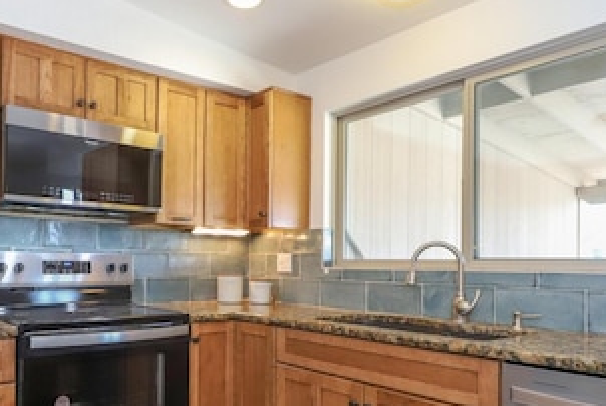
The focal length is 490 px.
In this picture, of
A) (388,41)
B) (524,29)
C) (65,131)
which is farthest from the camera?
(388,41)

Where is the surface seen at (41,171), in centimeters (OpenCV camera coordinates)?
(-115, -14, 196)

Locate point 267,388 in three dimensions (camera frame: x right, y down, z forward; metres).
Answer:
(-0.18, 0.89, 2.27)

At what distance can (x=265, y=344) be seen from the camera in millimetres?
2314

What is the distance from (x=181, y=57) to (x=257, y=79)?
56cm

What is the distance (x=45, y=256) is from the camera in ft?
7.19

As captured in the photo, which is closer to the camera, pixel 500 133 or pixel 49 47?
pixel 49 47

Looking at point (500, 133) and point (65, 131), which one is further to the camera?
point (500, 133)

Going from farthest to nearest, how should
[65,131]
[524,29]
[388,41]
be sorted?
1. [388,41]
2. [524,29]
3. [65,131]

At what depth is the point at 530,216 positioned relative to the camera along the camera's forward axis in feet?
8.09

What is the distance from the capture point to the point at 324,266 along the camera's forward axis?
2976 mm

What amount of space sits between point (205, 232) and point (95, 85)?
1.13 meters

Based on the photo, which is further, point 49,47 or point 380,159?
point 380,159

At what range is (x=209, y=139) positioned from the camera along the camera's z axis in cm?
281

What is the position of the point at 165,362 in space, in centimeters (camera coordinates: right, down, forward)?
(-62, 72, 205)

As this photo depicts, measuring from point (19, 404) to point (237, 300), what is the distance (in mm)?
1597

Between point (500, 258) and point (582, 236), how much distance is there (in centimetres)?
31

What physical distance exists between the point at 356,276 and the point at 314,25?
1332 millimetres

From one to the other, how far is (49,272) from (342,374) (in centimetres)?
147

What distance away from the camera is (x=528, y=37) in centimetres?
241

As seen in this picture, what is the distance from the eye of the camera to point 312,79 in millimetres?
3231

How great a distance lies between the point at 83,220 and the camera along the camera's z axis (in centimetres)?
239

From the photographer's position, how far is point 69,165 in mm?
2067
